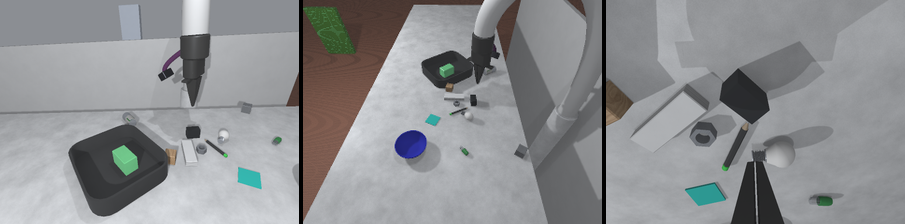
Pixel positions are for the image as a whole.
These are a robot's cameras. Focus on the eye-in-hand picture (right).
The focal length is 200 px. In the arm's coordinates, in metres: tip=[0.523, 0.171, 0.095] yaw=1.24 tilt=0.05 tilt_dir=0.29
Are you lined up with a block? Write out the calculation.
Block: at (744, 97)
Where the gripper would land: (750, 95)
Error right in the image ~ -0.005 m
Error up in the image ~ -0.001 m
Image right, in the arm's axes = (cos(yaw), sin(yaw)) = (cos(1.24), sin(1.24)) = (0.325, 0.946)
Image up, in the arm's axes = (-sin(yaw), cos(yaw)) = (-0.946, 0.325)
Move = error right * image right + error up * image up = -0.005 * (0.325, 0.946) + (-0.001) * (-0.946, 0.325) = (-0.001, -0.005) m
Goal = tip + move = (0.523, 0.171) + (-0.001, -0.005) = (0.522, 0.166) m
Length of the move = sqrt((-0.001)**2 + (-0.005)**2) = 0.005 m
Lined up (within 0.02 m)? 0.005 < 0.02, so yes
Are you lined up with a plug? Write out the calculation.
Plug: at (821, 200)
Where the gripper would land: (750, 95)
Error right in the image ~ 0.108 m
Error up in the image ~ -0.218 m
Image right, in the arm's axes = (cos(yaw), sin(yaw)) = (cos(1.24), sin(1.24)) = (0.325, 0.946)
Image up, in the arm's axes = (-sin(yaw), cos(yaw)) = (-0.946, 0.325)
Move = error right * image right + error up * image up = 0.108 * (0.325, 0.946) + (-0.218) * (-0.946, 0.325) = (0.241, 0.031) m
Goal = tip + move = (0.523, 0.171) + (0.241, 0.031) = (0.764, 0.202) m
Length of the move = sqrt(0.241**2 + 0.031**2) = 0.243 m
Lined up (within 0.02 m)? 0.243 >= 0.02, so no
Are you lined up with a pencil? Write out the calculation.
Pencil: at (735, 146)
Where the gripper would land: (750, 95)
Error right in the image ~ -0.021 m
Error up in the image ~ -0.084 m
Image right, in the arm's axes = (cos(yaw), sin(yaw)) = (cos(1.24), sin(1.24)) = (0.325, 0.946)
Image up, in the arm's axes = (-sin(yaw), cos(yaw)) = (-0.946, 0.325)
Move = error right * image right + error up * image up = -0.021 * (0.325, 0.946) + (-0.084) * (-0.946, 0.325) = (0.073, -0.047) m
Goal = tip + move = (0.523, 0.171) + (0.073, -0.047) = (0.596, 0.124) m
Length of the move = sqrt(0.073**2 + (-0.047)**2) = 0.087 m
Lined up (within 0.02 m)? 0.087 >= 0.02, so no
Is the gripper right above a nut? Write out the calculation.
Nut: at (703, 138)
Where the gripper would land: (750, 95)
Error right in the image ~ -0.057 m
Error up in the image ~ -0.070 m
Image right, in the arm's axes = (cos(yaw), sin(yaw)) = (cos(1.24), sin(1.24)) = (0.325, 0.946)
Image up, in the arm's axes = (-sin(yaw), cos(yaw)) = (-0.946, 0.325)
Move = error right * image right + error up * image up = -0.057 * (0.325, 0.946) + (-0.070) * (-0.946, 0.325) = (0.048, -0.077) m
Goal = tip + move = (0.523, 0.171) + (0.048, -0.077) = (0.571, 0.094) m
Length of the move = sqrt(0.048**2 + (-0.077)**2) = 0.091 m
Lined up (within 0.02 m)? 0.091 >= 0.02, so no
